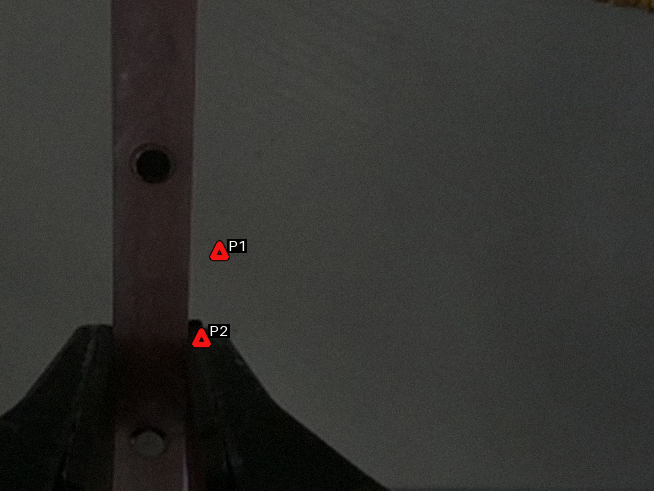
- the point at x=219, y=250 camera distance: 31.7 cm
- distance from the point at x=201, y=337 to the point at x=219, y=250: 18.5 cm
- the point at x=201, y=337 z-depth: 13.4 cm
